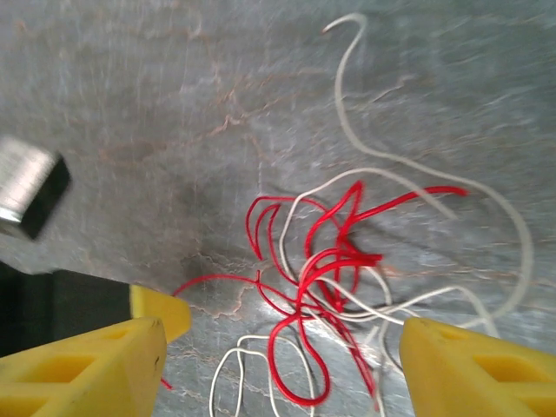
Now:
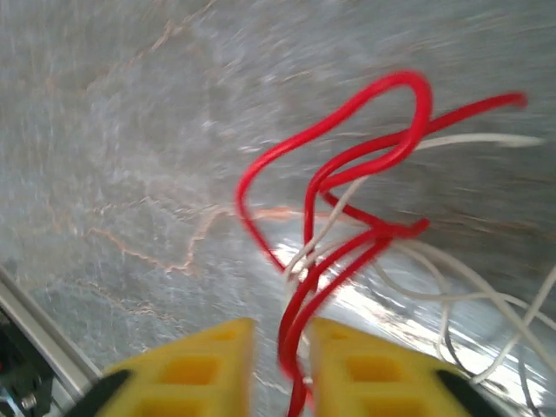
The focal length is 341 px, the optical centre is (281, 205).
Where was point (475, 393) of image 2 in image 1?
on the gripper
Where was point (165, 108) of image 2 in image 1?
[221, 180]
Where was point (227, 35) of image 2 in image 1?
[280, 130]
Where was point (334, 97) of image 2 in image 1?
[368, 181]
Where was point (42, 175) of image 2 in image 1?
[83, 231]
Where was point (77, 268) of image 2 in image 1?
hidden
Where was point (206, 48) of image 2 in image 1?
[261, 138]
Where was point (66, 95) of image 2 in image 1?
[119, 164]
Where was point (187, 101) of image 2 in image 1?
[242, 176]
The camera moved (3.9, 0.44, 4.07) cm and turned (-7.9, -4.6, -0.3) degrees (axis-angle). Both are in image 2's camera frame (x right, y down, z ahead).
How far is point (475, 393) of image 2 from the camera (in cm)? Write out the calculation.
In image 1: it moves with the camera, so can't triangulate
Depth ≈ 5.7 cm
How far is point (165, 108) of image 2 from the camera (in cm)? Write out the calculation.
In image 1: (221, 180)
Lens distortion: small
Corrected for the turn = (221, 180) rotated by (7.9, 4.6, 0.3) degrees = (248, 132)
Disparity in x = 248 − 165 = 83 px
Pixels from centre = 248 − 281 = -33 px
Depth = (focal length × move right − pixels from centre × move ahead) / disparity = (341 × 3.9 − (-33) × 4.07) / 83 = (1329.9 − (-134.31)) / 83 = 1464.21 / 83 = 17.6 cm
